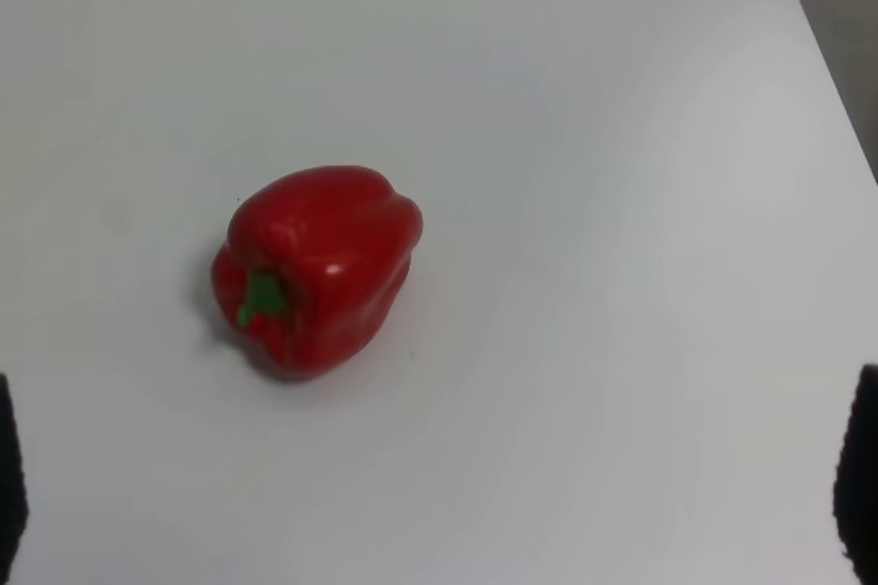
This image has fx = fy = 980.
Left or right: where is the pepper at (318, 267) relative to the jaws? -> left
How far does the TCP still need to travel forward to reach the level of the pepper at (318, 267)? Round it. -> 23 centimeters
